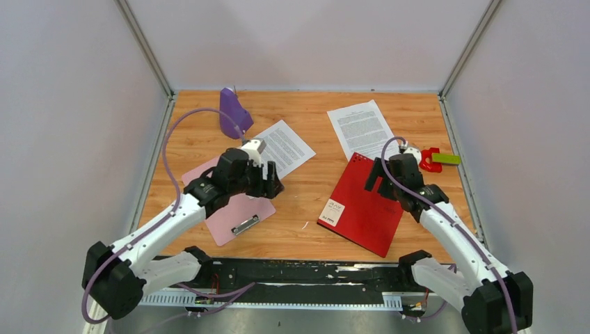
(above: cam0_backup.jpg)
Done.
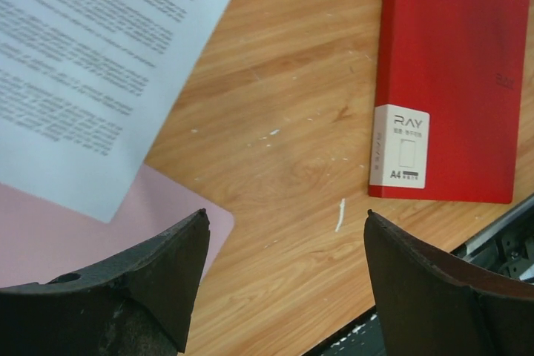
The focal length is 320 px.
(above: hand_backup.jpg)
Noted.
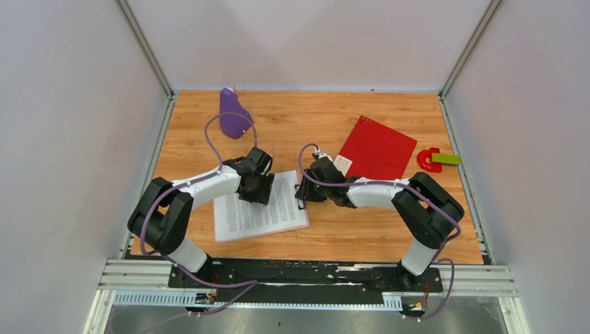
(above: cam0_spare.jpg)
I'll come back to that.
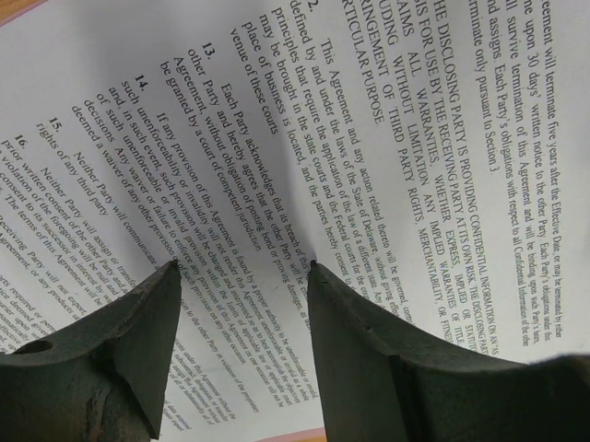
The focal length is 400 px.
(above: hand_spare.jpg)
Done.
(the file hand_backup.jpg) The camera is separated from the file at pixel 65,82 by 0.226 m.
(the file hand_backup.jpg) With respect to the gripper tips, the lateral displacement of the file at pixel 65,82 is 0.158 m to the left.
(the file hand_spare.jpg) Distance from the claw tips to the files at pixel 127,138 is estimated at 0.064 m.
